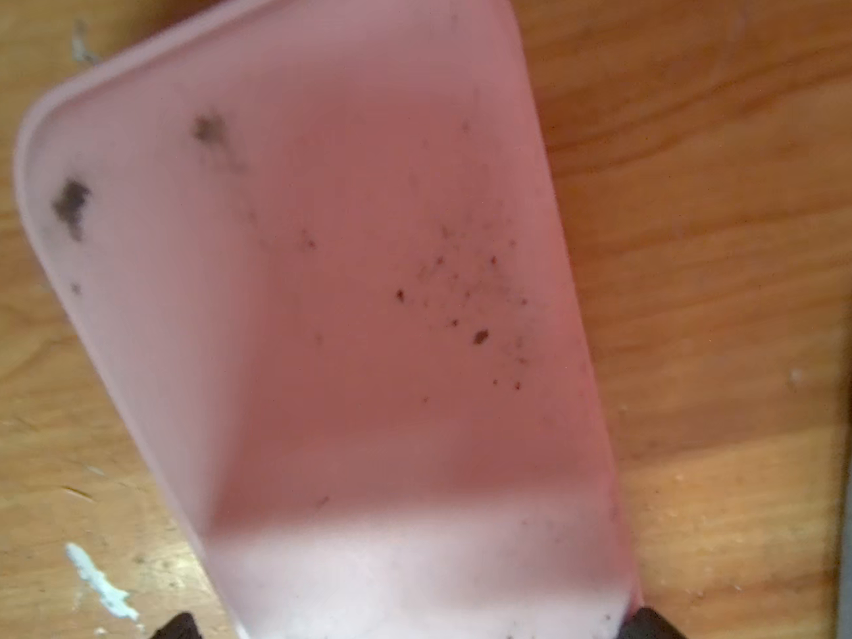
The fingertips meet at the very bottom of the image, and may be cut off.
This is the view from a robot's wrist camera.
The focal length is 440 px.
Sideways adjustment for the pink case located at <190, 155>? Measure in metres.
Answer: Compared with the fingertips, the pink case located at <190, 155> sits off to the side by 0.036 m left.
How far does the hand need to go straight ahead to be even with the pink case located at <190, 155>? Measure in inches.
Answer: The forward offset of the pink case located at <190, 155> from the gripper's fingertips along the gripper's pointing direction is 0.8 in.
